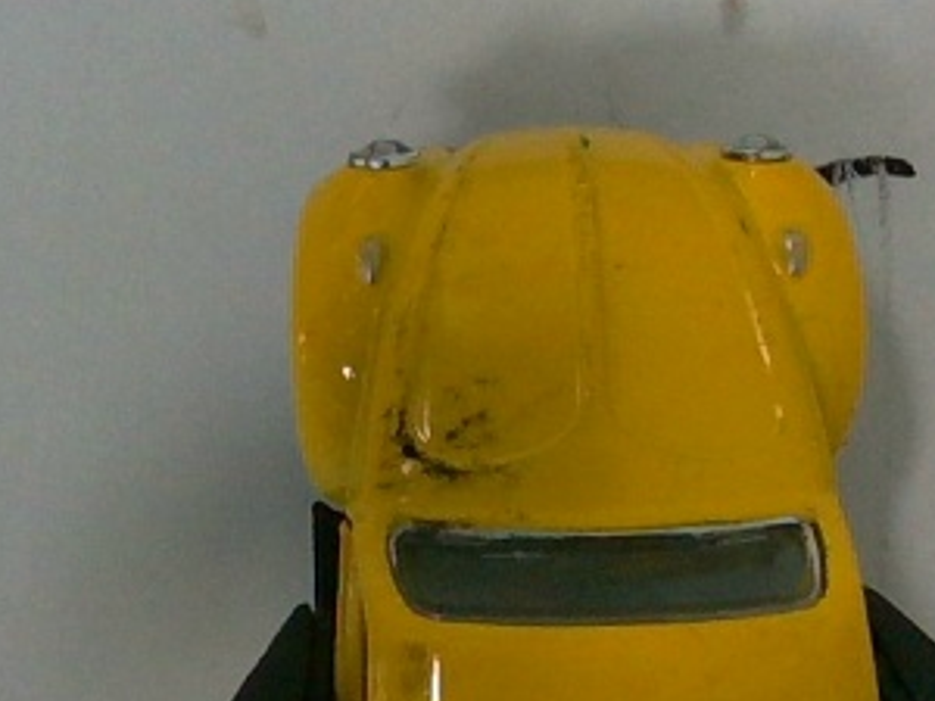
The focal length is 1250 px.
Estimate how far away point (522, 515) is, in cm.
8.4
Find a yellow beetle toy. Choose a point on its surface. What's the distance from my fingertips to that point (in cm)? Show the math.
Where the fingertips would meet: at (528, 627), depth ≈ 10.0 cm
Yellow beetle toy: at (593, 618), depth ≈ 8.0 cm
Ahead = object depth - fingertip depth = 8.0 - 10.0 = -2.0 cm
Right of the fingertips ≈ 0.3 cm
Down from the fingertips ≈ -0.5 cm
Straight-line distance = sqrt(ahead^2 + right^2 + down^2) = sqrt((-2.0)^2 + 0.3^2 + (-0.5)^2) = 2.1 cm
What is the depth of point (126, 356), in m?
0.117
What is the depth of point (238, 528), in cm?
11.3
